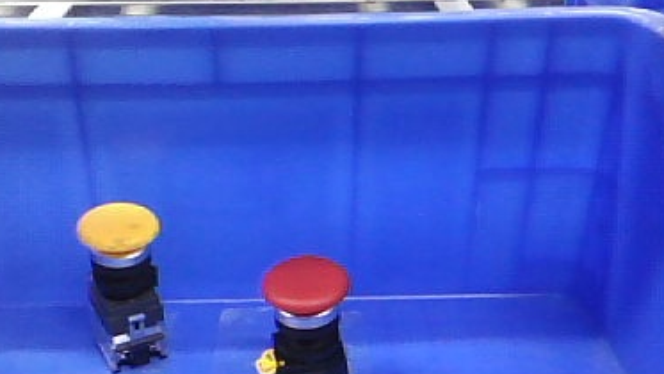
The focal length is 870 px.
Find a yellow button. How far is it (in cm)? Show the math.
Pixel: (118, 228)
Endpoints: (77, 228), (159, 228)
Size in the image = 159 - 77 = 82 px
Actual size ~ 3.9 cm
Distance from the camera = focal length * actual size / size in the image = 870 * 3.9 / 82 = 41.4 cm
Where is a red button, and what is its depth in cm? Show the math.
Pixel: (308, 285)
Endpoints: (264, 284), (349, 284)
Size in the image = 349 - 264 = 85 px
Actual size ~ 3.7 cm
Distance from the camera = focal length * actual size / size in the image = 870 * 3.7 / 85 = 37.9 cm
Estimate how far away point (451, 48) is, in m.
0.426
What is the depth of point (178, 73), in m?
0.429
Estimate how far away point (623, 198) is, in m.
0.436
